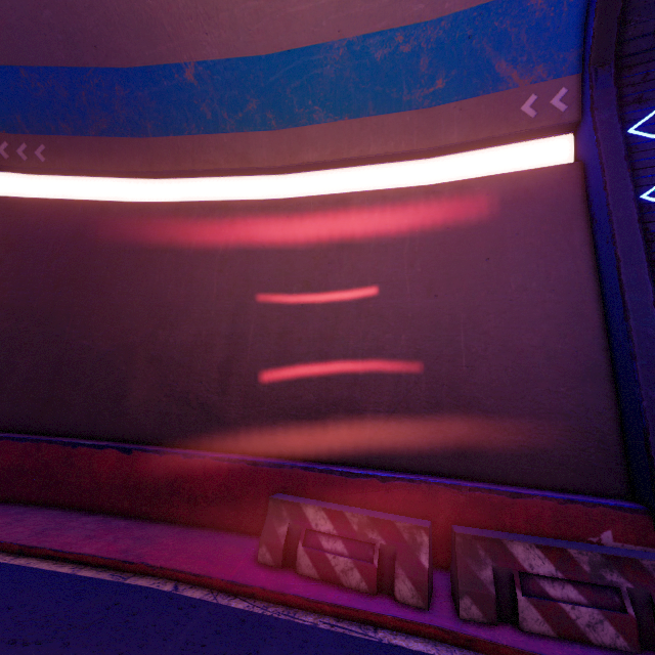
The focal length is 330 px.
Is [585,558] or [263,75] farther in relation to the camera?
[263,75]

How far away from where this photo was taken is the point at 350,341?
715cm

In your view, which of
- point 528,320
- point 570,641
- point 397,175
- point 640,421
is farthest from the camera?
point 397,175

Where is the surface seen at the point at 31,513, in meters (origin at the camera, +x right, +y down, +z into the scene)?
(-5.66, 3.55, 6.26)

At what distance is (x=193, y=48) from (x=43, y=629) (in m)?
10.7

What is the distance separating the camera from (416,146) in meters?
7.68

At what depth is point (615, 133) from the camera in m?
5.88

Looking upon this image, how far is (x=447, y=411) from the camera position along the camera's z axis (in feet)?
20.6

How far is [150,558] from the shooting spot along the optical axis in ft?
15.8

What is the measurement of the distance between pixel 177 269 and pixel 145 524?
5715 millimetres

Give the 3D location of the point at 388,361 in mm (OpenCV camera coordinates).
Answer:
(1273, 716, 6844)

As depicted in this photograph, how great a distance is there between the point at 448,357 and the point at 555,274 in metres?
2.56

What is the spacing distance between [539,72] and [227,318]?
8533 mm

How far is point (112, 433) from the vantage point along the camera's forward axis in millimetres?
7551

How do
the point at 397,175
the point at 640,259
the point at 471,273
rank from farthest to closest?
the point at 397,175, the point at 471,273, the point at 640,259

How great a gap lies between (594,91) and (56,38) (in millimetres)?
11940

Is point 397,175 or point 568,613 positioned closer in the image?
point 568,613

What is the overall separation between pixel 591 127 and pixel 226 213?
8.09m

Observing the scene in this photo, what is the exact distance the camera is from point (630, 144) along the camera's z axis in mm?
5957

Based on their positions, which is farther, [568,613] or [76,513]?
[76,513]

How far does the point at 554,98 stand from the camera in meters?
6.74

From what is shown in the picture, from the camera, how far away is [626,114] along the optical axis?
241 inches

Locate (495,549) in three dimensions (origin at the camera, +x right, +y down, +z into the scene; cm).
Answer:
(211, 278, 411)
